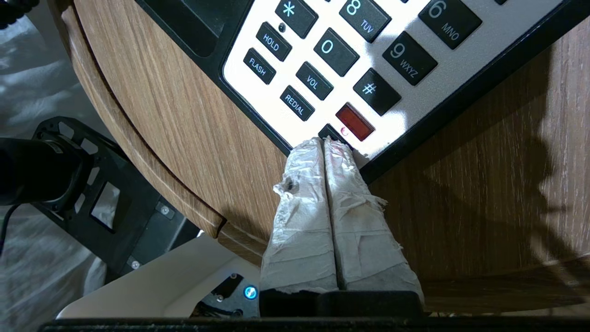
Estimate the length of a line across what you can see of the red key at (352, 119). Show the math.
Actual size: about 1.5 cm
Endpoints: (341, 108), (368, 135)
Size in pixels = sqrt((368 - 341)^2 + (135 - 108)^2) = 38 px
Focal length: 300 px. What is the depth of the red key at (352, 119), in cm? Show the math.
Distance from the camera = focal length * actual size / size in pixels = 300 * 1.5 / 38 = 11.8 cm
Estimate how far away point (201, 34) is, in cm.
14.4
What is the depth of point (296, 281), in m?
0.070
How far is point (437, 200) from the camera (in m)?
0.145
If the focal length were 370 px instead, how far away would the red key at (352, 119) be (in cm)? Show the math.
Distance from the camera = focal length * actual size / size in pixels = 370 * 1.5 / 38 = 14.6 cm
